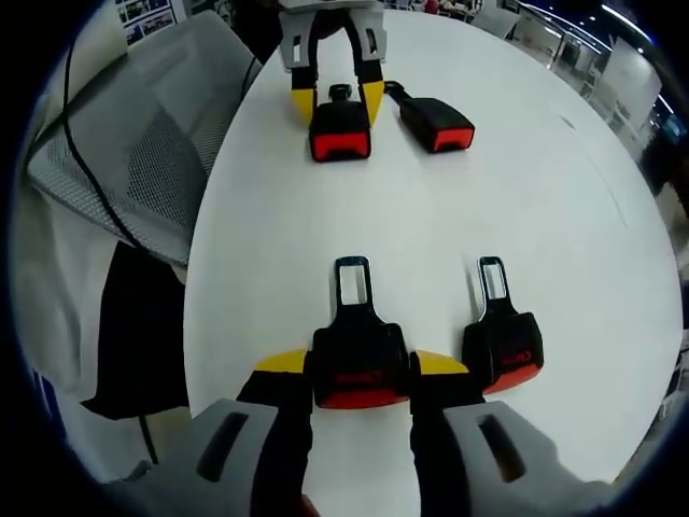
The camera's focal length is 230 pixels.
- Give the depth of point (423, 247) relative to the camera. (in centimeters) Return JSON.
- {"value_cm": 15.7}
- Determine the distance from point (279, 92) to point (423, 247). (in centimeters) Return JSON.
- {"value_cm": 30.0}
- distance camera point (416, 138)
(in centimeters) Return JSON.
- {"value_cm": 20.6}
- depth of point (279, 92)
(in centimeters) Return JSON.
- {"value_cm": 25.8}
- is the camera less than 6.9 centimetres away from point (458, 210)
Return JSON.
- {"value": false}
